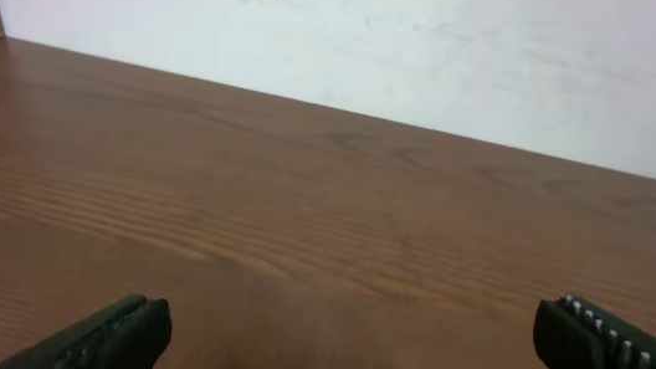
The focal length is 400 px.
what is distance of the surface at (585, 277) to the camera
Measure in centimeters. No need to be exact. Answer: 38 centimeters
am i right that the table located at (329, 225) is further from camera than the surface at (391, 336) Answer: yes
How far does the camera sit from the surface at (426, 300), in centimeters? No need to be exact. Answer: 33 centimeters
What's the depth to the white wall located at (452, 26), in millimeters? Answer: 533 millimeters
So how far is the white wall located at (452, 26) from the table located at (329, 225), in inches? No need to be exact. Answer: 13 inches
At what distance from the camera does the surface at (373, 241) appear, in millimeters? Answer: 376 millimeters
